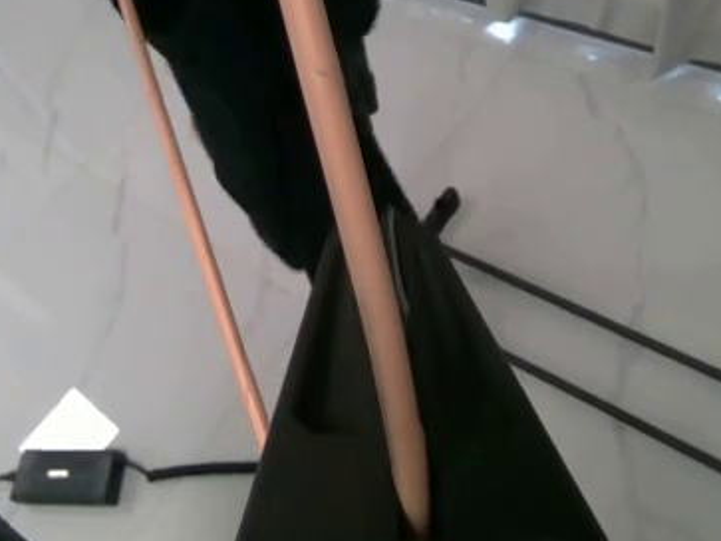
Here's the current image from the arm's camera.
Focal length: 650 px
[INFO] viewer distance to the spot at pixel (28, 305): 143 cm.
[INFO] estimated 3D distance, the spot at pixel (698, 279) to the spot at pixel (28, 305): 140 cm.
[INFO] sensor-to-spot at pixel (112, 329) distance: 137 cm.
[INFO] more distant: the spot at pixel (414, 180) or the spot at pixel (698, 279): The spot at pixel (414, 180).
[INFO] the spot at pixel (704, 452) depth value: 106 cm.
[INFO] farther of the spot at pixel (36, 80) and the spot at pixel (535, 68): The spot at pixel (36, 80).
